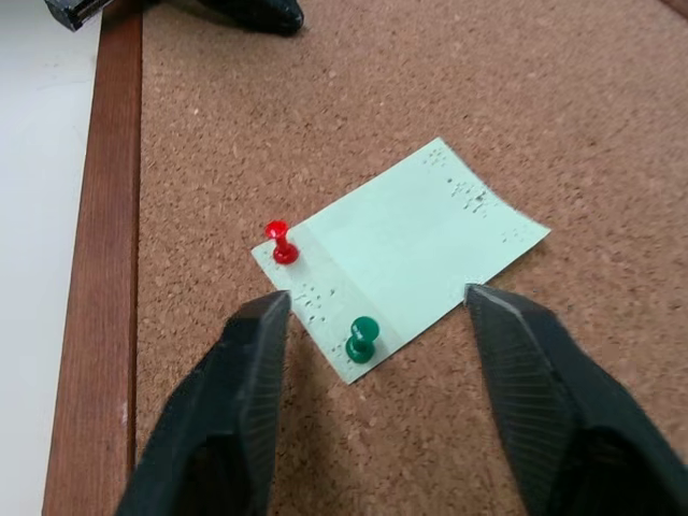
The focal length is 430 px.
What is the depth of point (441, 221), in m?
0.135
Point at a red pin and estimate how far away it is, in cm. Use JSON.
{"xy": [280, 242], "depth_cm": 12.2}
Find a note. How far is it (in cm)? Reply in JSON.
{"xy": [414, 248], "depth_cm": 13.0}
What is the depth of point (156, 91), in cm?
17.2
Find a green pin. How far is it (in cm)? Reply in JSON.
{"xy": [362, 338], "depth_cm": 10.5}
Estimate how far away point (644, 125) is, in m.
0.163
